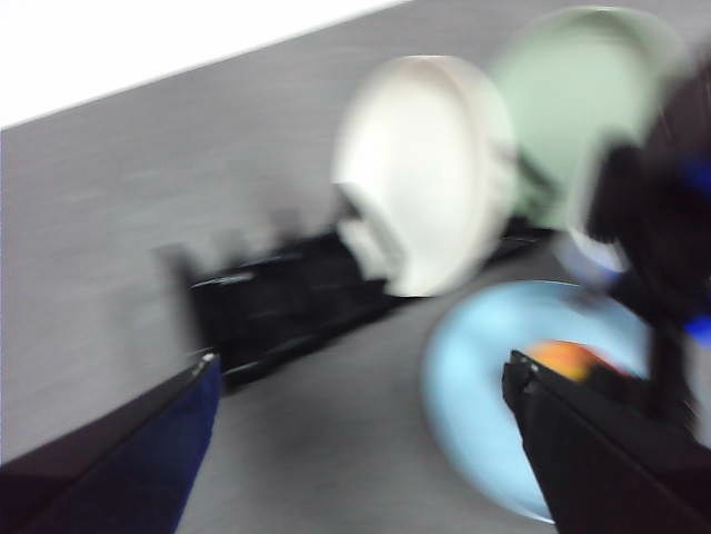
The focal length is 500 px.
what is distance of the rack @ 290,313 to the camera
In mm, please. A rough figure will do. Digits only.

469

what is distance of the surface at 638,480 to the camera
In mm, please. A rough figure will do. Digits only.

81

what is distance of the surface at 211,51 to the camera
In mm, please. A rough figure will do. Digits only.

749

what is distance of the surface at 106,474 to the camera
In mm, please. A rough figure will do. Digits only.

83

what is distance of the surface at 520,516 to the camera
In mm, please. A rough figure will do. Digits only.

369

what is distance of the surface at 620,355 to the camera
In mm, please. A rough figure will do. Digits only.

434

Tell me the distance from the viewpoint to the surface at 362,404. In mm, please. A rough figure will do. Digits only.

428

